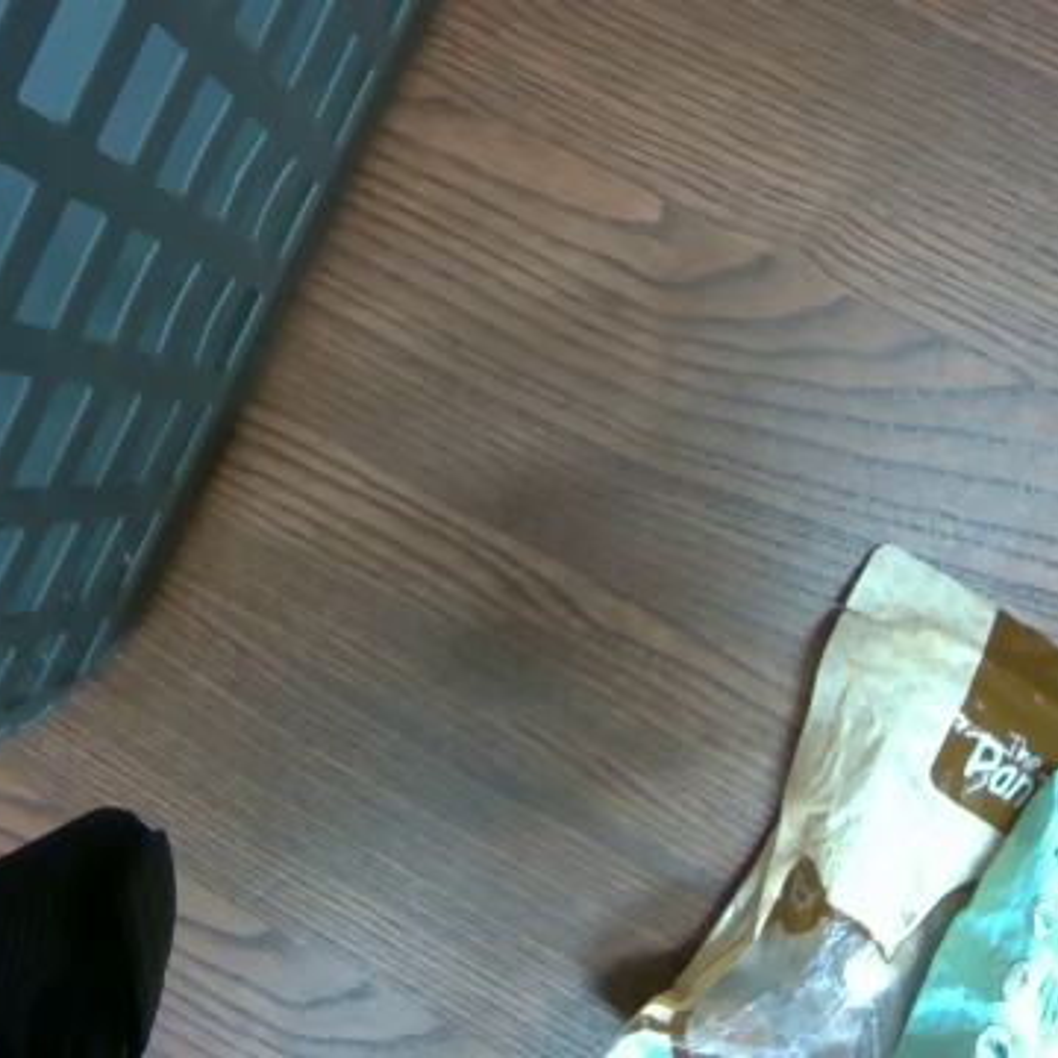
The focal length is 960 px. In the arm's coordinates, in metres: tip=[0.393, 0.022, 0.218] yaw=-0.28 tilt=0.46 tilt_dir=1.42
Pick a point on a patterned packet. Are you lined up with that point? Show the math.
Patterned packet: pixel (953, 709)
Where the gripper would land: (654, 632)
Gap right in the picture ≈ 0.093 m
Gap up in the picture ≈ -0.021 m
Picture right, in the arm's axes = (cos(yaw), sin(yaw)) = (cos(-0.28), sin(-0.28)) = (0.961, -0.276)
Picture up, in the arm's axes = (-sin(yaw), cos(yaw)) = (0.276, 0.961)
Move = gap right * picture right + gap up * picture up = 0.093 * (0.961, -0.276) + (-0.021) * (0.276, 0.961) = (0.084, -0.046) m
New position = tip + move = (0.393, 0.022) + (0.084, -0.046) = (0.477, -0.024) m
Distance to move = sqrt(0.084^2 + (-0.046)^2) = 0.096 m
Lined up (within 0.02 m)? 0.096 >= 0.02, so no
